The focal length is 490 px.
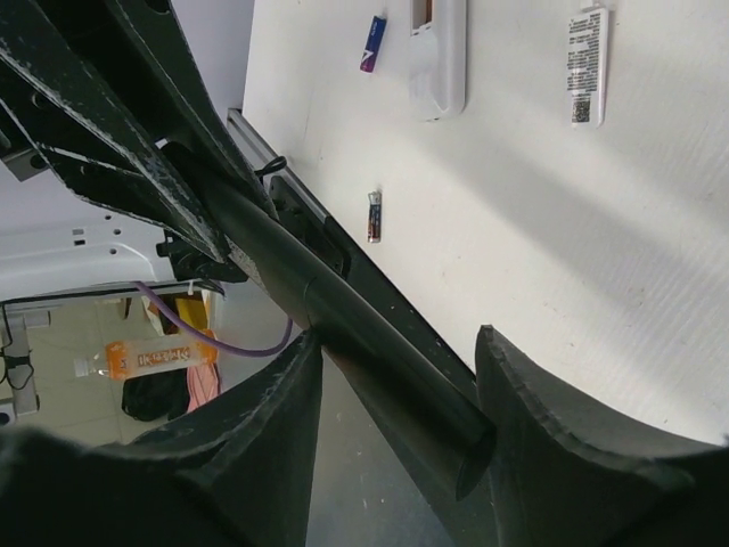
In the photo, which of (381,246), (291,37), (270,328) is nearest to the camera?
(381,246)

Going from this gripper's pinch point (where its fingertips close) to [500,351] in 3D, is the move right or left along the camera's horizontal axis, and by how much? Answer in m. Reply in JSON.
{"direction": "right", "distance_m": 0.021}

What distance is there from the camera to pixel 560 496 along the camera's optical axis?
6.4cm

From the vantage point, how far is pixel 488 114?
12.09 inches

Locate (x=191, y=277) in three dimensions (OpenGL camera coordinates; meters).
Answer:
(-0.167, -0.004, -0.495)

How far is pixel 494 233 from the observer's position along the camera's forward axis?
311 mm

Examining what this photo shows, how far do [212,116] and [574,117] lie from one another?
18.4cm

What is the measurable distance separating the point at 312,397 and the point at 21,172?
0.522 ft

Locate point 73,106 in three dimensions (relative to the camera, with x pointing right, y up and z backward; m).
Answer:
(-0.087, 0.050, -0.155)

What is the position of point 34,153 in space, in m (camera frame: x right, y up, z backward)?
(-0.124, 0.045, -0.196)

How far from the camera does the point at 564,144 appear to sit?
0.261 metres

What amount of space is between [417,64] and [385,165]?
0.097 meters

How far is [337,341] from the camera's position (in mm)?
132

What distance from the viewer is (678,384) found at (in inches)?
8.57

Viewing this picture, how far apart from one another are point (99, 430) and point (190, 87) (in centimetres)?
304.5

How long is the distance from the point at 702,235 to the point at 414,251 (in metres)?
0.213

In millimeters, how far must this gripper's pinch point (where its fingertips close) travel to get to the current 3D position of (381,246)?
281

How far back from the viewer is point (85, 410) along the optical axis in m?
2.786

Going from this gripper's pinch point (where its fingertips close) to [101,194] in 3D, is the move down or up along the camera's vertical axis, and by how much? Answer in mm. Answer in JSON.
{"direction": "up", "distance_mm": 49}

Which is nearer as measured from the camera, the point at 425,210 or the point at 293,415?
the point at 293,415

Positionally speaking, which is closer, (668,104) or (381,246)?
(668,104)

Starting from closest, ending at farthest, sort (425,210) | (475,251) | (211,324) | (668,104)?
(668,104) < (475,251) < (425,210) < (211,324)

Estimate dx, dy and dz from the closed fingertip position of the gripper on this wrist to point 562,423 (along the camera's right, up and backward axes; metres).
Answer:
(0.019, -0.005, 0.074)

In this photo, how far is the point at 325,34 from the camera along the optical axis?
0.480 m

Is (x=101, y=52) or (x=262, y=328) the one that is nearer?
(x=101, y=52)

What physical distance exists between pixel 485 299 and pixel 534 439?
0.825 ft

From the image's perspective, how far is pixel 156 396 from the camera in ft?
9.253
